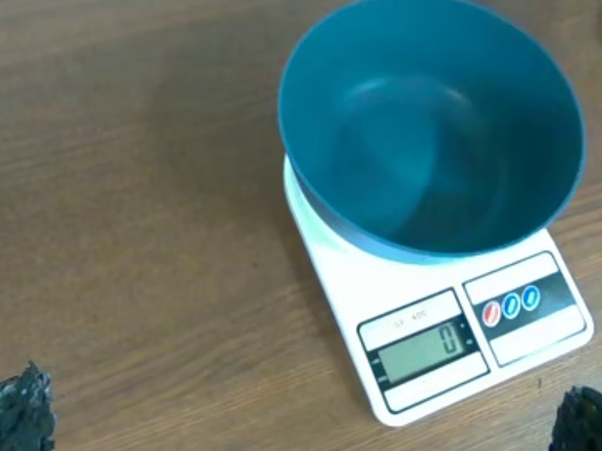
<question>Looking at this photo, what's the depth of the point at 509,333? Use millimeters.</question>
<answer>334 mm.</answer>
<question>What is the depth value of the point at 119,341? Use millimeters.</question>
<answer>333 mm.</answer>
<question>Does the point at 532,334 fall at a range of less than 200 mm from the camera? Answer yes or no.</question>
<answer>No.</answer>
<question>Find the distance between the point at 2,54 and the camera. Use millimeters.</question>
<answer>414 mm.</answer>
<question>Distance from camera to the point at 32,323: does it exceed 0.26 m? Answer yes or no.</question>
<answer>Yes.</answer>
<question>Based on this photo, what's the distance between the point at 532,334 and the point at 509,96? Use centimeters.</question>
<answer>15.1 cm.</answer>
